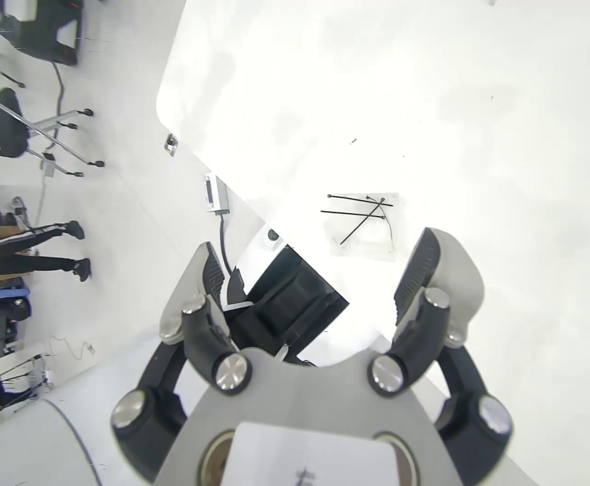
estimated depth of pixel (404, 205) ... 30cm
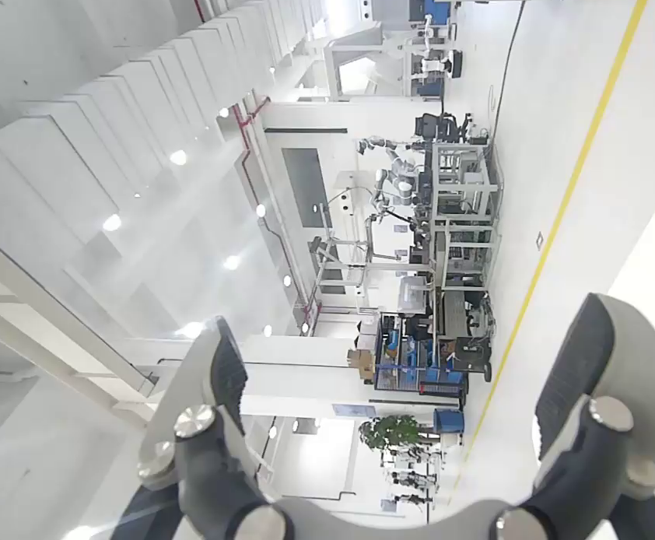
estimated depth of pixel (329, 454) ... 686cm
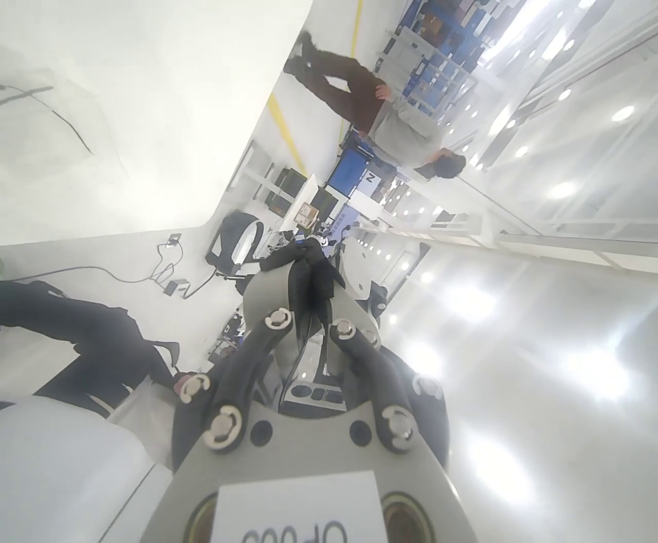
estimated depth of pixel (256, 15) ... 38cm
